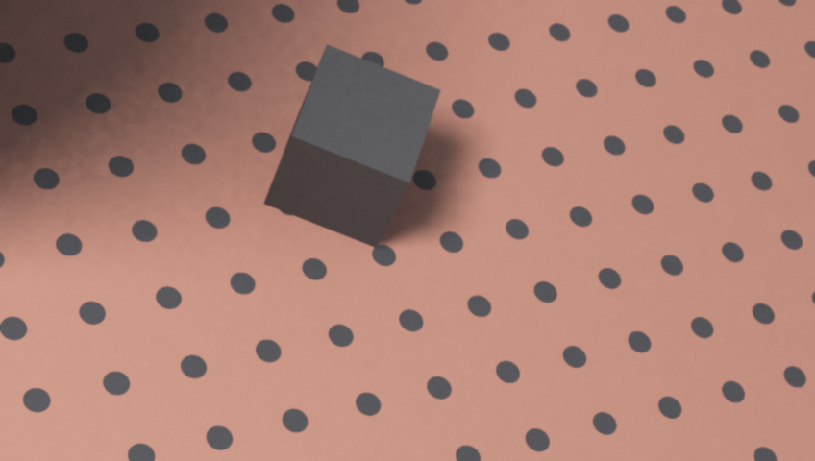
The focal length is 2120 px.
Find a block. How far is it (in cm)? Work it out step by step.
Position in the image: (353, 147)
Opposite edges: (323, 226), (385, 68)
Apparent size = √((385 − 323)² + (226 − 68)²) = 170 px
Real size ≈ 7.0 cm
Depth = focal length × real size / apparent size = 2120 × 7.0 / 170 = 87.3 cm
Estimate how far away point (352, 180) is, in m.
0.85
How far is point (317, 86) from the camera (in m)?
0.85
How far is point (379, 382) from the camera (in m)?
0.84
